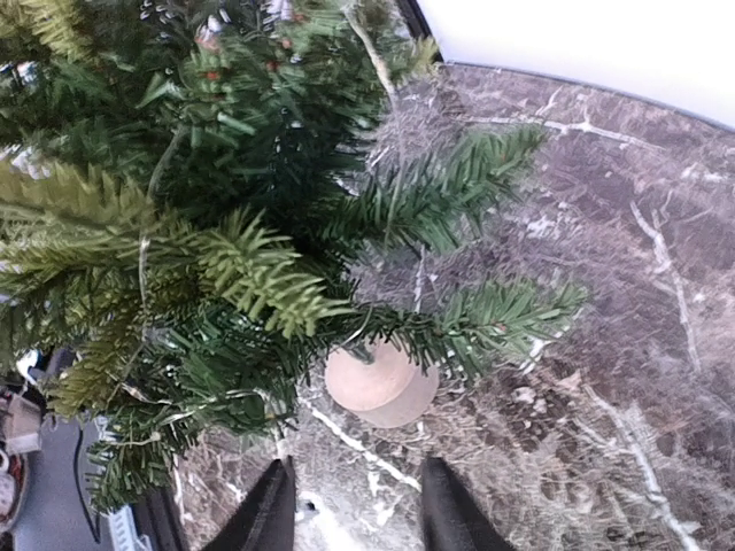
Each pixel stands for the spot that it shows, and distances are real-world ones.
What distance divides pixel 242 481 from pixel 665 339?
375 millimetres

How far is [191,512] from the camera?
0.323 m

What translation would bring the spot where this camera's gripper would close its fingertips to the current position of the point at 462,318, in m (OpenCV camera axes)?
(0.032, -0.039, 0.023)

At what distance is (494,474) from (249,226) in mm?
234

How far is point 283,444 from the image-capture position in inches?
12.96

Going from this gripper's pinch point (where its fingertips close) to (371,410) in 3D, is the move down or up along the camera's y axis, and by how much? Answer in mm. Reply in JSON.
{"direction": "down", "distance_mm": 41}

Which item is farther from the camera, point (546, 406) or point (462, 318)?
point (546, 406)

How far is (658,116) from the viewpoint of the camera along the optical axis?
332 mm

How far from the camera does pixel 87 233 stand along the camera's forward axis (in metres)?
0.070

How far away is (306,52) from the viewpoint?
92 mm

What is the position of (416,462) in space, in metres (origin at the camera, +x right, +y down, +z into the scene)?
(0.044, 0.138, 0.267)

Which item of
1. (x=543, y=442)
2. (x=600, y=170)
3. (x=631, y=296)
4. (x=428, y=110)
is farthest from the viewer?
(x=428, y=110)

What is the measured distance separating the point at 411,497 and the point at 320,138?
0.248 m

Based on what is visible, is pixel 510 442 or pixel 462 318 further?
pixel 510 442

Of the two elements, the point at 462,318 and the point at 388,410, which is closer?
the point at 462,318

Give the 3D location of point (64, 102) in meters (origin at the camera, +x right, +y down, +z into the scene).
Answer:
(-0.095, -0.056, 0.094)

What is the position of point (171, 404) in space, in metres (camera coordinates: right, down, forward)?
(-0.071, 0.049, 0.135)

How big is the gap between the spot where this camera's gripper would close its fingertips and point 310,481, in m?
0.237

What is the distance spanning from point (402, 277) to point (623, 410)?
0.234m

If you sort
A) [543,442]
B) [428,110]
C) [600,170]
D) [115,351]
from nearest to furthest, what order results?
[115,351], [543,442], [600,170], [428,110]

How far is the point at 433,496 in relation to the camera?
76 mm

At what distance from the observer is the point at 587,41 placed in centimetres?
38.8

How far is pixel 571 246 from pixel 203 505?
42.2 cm

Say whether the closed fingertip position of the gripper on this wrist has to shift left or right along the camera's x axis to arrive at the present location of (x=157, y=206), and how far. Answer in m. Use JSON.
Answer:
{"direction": "left", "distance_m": 0.051}

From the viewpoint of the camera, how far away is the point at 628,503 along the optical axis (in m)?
0.177

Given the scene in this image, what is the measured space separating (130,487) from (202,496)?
0.265 m

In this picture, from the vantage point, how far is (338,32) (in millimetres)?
91
